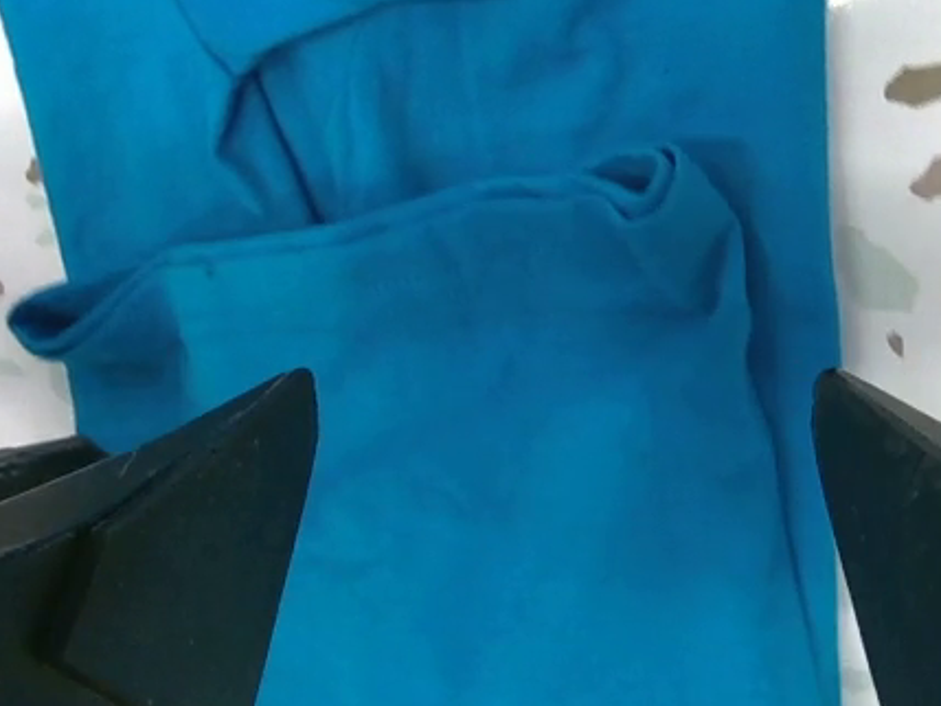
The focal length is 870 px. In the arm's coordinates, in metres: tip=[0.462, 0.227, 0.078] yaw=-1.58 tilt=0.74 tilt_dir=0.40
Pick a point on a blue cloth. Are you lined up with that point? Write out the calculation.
Blue cloth: pixel (417, 55)
Where the gripper would land if it went straight down: (638, 326)
Offset right in the picture ≈ -0.054 m
Offset up in the picture ≈ 0.061 m
Picture right, in the arm's axes = (cos(yaw), sin(yaw)) = (cos(-1.58), sin(-1.58)) = (-0.009, -1.000)
Picture up, in the arm's axes = (-sin(yaw), cos(yaw)) = (1.000, -0.009)
Move = offset right × picture right + offset up × picture up = -0.054 × (-0.009, -1.000) + 0.061 × (1.000, -0.009) = (0.061, 0.053) m
Goal = tip + move = (0.462, 0.227) + (0.061, 0.053) = (0.523, 0.280) m
Distance to move = √(0.061² + 0.053²) = 0.081 m
Lined up (within 0.02 m)? 0.081 ≥ 0.02, so no
